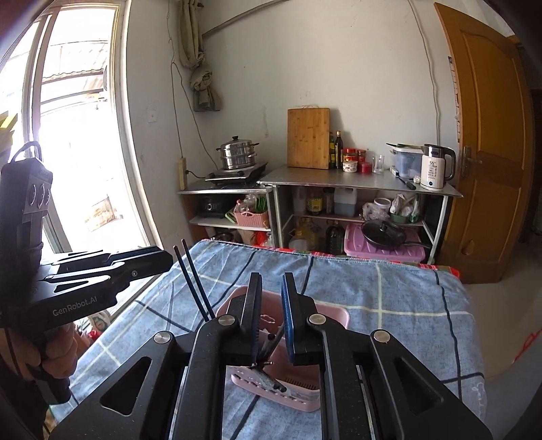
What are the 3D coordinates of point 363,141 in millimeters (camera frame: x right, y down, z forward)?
(647, -587, 1245)

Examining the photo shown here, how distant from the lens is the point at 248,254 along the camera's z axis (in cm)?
56.3

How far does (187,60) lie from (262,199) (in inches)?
49.89

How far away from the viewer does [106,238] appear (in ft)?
8.05

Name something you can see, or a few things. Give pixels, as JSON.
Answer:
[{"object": "holder", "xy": [334, 315]}]

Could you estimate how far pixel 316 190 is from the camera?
1419 millimetres

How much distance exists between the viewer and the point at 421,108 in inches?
37.73

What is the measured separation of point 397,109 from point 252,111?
107.7 centimetres

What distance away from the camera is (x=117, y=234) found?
2525mm

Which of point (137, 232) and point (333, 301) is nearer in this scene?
point (333, 301)

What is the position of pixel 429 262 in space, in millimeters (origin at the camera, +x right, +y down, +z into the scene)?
(984, 214, 991)

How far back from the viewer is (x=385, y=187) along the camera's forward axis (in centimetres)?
93.1

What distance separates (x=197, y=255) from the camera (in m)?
0.59

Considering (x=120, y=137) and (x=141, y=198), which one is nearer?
(x=120, y=137)

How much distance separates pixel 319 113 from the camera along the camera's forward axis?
1.24m

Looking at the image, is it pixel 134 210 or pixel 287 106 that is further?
pixel 287 106

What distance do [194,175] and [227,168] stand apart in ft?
1.16

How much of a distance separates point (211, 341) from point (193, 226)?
1.61m
